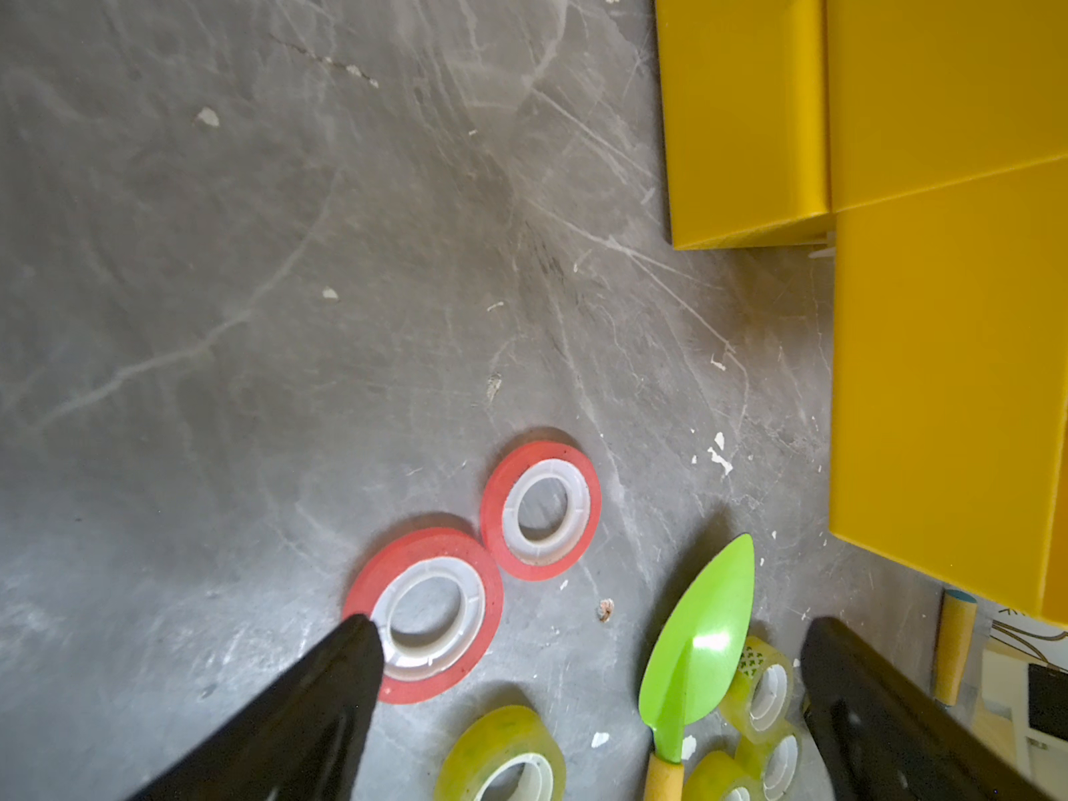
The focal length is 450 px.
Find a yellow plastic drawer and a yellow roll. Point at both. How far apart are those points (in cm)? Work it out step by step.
Yellow plastic drawer: pixel (1002, 276), depth ≈ 11.6 cm
Yellow roll: pixel (504, 741), depth ≈ 17.0 cm
Offset in the image plane ≈ 20.7 cm
Depth offset = 17.0 - 11.6 = 5.4 cm
Total distance = √(offset in the image plane² + depth offset²) = √(20.7² + 5.4²) = 21.4 cm
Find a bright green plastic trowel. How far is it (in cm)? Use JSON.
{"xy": [691, 669], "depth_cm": 24.2}
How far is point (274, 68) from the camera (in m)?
0.13
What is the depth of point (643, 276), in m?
0.21
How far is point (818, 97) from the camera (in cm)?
14.6
